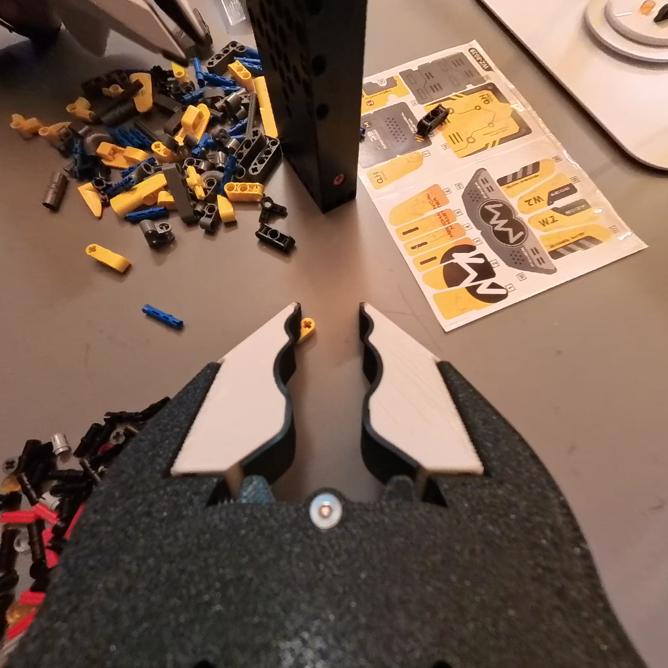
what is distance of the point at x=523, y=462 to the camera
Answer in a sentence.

In camera coordinates, the point at x=523, y=462 has a depth of 65 millimeters.

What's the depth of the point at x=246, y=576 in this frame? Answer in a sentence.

In this image, the depth of the point at x=246, y=576 is roughly 44 millimeters.

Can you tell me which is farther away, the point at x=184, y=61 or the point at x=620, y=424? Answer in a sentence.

Comparing how far the point at x=184, y=61 and the point at x=620, y=424 are from the camera, the farther is the point at x=184, y=61.

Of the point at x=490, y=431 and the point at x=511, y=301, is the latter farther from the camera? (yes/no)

Yes.

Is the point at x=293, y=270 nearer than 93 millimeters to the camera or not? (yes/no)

No.

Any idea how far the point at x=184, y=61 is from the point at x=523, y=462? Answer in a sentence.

The vector from the point at x=184, y=61 to the point at x=523, y=462 has a length of 268 millimeters.

